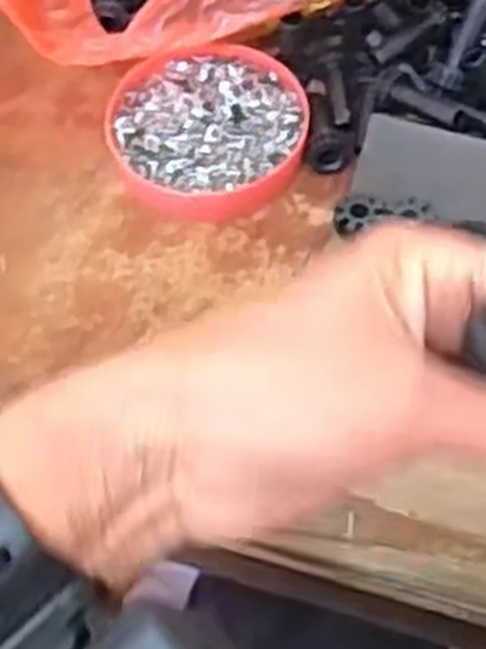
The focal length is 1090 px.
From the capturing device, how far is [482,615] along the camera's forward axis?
1.174 feet

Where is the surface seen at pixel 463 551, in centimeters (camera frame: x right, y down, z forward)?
(7.2, 7.3, 36.1)

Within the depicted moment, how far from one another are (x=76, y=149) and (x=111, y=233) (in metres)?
0.048

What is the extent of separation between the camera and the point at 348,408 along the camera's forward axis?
0.820 ft

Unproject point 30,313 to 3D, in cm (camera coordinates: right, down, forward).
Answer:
(-8.0, -0.5, 41.4)

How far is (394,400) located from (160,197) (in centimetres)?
20.6

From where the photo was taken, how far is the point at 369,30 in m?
0.454

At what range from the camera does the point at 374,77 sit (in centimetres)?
43.9

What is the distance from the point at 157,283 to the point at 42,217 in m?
0.057

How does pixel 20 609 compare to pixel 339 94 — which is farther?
pixel 339 94

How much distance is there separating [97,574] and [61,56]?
240mm

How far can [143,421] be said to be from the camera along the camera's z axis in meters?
0.260

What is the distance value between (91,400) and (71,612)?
5.0 cm

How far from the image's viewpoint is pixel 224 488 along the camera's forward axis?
0.873ft

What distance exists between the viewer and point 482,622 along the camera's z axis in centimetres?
35.8

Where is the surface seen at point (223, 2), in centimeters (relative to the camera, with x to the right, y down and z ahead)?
(-0.8, -13.2, 43.5)

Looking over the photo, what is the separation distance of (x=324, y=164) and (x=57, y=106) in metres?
0.121

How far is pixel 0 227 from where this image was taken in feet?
1.414

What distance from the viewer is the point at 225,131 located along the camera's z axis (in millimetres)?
445

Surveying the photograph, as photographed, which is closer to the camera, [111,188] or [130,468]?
[130,468]
